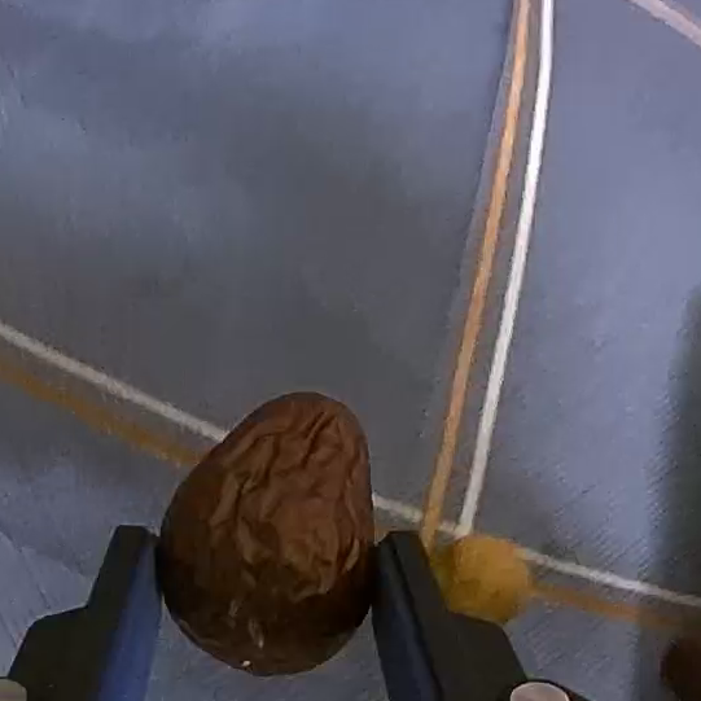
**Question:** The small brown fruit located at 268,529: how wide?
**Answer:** Maybe 31 millimeters.

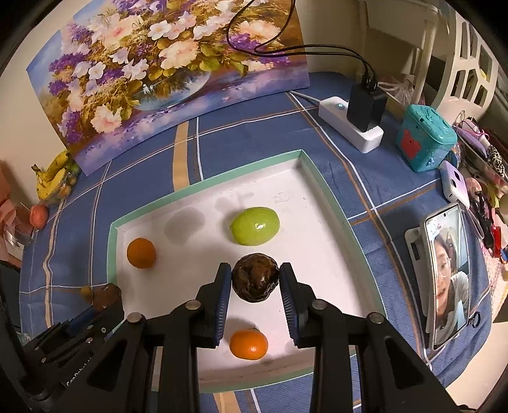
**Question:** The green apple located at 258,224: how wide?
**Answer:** Maybe 49 millimeters.

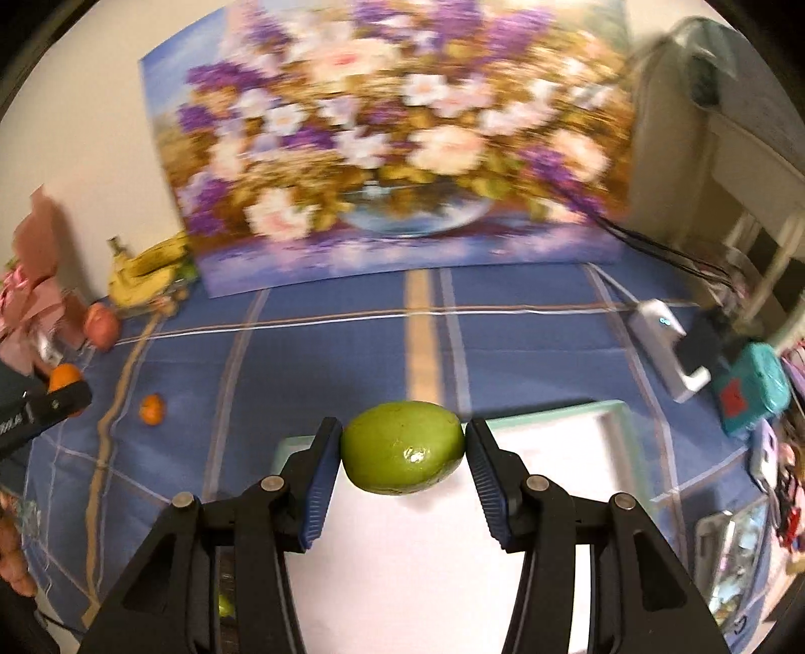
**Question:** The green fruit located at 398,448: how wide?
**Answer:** Maybe 45 millimeters.

